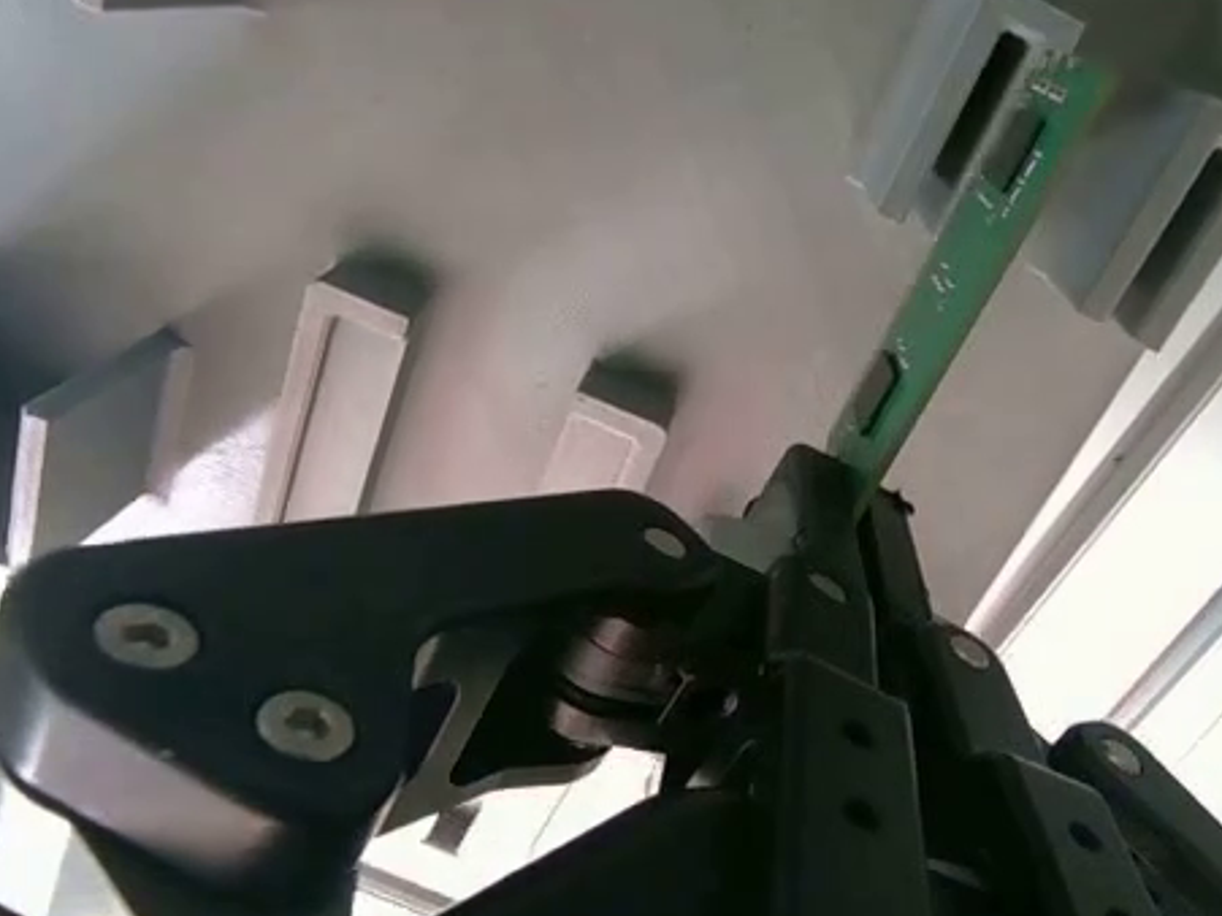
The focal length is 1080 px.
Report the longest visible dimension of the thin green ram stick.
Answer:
2.5 inches
